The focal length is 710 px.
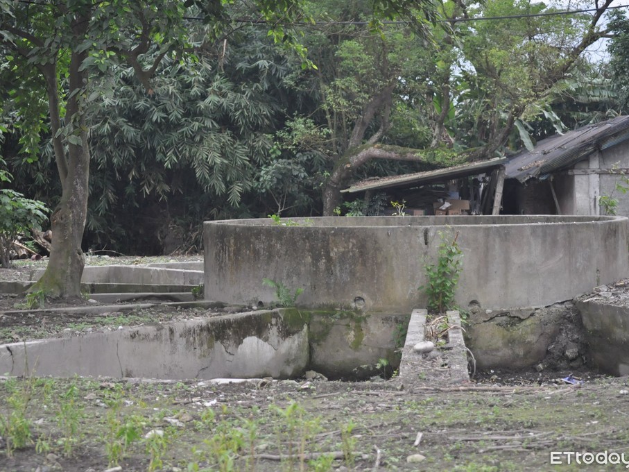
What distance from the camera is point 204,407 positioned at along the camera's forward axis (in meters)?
4.15

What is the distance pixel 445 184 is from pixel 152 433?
57.9 feet

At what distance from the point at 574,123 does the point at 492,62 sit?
954cm

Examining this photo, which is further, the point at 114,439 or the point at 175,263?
the point at 175,263

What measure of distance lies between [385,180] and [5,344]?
14100 millimetres

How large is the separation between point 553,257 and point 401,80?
481 inches

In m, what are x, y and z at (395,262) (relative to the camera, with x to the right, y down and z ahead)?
(0.83, 0.27, 7.20)

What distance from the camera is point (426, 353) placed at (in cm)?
549

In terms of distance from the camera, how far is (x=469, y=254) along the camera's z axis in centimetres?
717

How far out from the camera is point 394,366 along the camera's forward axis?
713 centimetres

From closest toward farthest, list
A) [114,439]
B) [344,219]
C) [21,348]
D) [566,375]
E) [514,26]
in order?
[114,439] < [21,348] < [566,375] < [344,219] < [514,26]

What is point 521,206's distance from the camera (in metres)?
20.8

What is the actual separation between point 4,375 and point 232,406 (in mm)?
1620

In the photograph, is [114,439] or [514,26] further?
[514,26]

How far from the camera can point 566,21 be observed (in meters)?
16.0

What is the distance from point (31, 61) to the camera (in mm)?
6641

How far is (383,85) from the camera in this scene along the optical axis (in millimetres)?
17936

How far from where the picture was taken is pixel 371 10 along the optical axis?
17.5 metres

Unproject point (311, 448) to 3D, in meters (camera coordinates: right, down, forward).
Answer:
(-0.01, 0.95, 3.15)

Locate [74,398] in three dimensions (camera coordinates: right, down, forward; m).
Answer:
(-1.38, 0.93, 4.08)

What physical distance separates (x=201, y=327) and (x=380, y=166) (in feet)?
47.4

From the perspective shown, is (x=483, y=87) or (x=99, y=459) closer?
(x=99, y=459)

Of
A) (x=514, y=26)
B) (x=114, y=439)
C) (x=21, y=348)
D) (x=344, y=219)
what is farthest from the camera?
(x=514, y=26)
